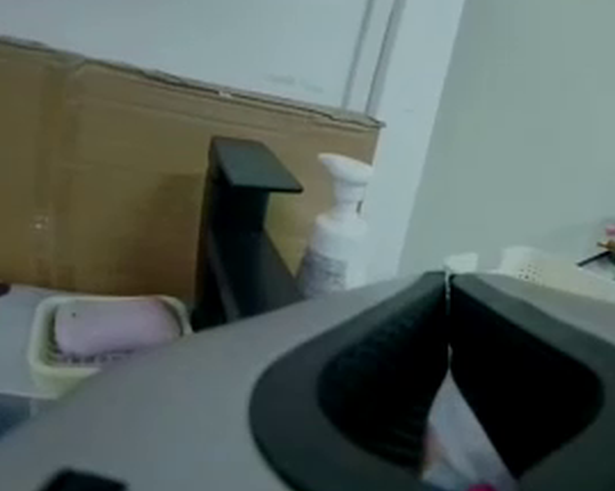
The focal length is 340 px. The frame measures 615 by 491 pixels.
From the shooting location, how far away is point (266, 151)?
0.873 feet

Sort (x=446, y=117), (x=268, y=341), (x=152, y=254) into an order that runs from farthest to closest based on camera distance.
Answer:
(x=446, y=117) → (x=152, y=254) → (x=268, y=341)

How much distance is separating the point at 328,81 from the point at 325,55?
0.03m

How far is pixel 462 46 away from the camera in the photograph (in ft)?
1.93

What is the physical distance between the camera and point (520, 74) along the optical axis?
2.205 ft

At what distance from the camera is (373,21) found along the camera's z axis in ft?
1.10

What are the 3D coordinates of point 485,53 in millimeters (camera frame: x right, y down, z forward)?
(382, -418, 612)

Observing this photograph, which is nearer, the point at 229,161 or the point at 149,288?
the point at 229,161

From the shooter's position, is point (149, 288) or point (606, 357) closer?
point (606, 357)

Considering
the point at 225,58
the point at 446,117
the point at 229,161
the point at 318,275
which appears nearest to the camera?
the point at 229,161

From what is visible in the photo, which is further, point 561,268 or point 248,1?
point 561,268

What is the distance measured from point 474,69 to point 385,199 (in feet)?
1.48

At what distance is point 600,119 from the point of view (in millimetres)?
902

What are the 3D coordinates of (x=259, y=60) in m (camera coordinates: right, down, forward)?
(-0.060, -0.183, 0.336)

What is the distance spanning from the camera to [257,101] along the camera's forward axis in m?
0.33

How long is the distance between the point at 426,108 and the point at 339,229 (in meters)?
0.23

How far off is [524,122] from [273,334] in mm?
938

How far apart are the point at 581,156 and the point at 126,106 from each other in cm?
129.9

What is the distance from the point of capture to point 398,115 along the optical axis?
38.8 centimetres

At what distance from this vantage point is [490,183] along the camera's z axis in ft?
2.63

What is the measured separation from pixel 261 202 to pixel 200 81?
0.14 meters

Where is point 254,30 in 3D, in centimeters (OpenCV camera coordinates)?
(-6.8, -20.8, 32.0)

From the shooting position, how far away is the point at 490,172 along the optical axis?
784mm
